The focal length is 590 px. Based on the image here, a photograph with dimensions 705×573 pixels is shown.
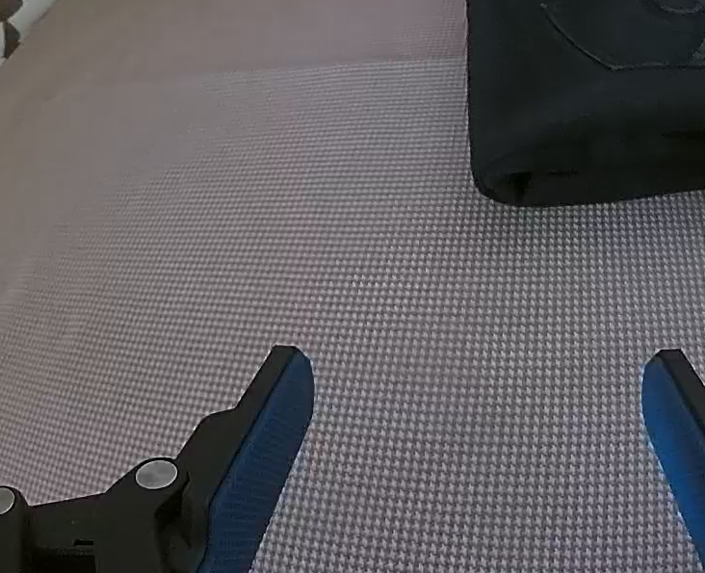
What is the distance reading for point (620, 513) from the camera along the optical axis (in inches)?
6.34

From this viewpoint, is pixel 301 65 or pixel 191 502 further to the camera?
pixel 301 65

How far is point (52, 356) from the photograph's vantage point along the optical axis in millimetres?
254

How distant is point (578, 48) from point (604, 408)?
167 millimetres

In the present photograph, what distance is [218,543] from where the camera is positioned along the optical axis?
7.7 centimetres

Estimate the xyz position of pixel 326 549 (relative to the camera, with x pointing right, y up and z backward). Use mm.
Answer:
(-12, -86, -181)

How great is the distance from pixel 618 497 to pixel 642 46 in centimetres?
19.6

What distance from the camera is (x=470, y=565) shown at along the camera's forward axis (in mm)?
166

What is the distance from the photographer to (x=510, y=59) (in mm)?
241

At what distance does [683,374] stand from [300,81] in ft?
0.888

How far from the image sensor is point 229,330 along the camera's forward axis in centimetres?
23.7

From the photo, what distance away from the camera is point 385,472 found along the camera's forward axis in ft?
0.623

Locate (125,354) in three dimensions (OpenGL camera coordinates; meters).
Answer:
(-0.099, -0.031, -0.244)

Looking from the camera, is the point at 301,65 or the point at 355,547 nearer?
the point at 355,547

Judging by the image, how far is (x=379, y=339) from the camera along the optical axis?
21.7 cm

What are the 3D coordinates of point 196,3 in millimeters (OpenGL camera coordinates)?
(-126, 206, -403)

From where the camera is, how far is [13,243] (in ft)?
1.006

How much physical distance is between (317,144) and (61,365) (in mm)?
162

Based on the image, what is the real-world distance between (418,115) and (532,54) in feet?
0.205

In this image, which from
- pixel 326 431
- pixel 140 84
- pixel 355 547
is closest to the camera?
pixel 355 547

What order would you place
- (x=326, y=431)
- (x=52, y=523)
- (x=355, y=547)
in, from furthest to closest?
(x=326, y=431)
(x=355, y=547)
(x=52, y=523)

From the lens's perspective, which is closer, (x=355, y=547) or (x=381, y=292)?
(x=355, y=547)

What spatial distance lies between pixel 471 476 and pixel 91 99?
0.337 metres
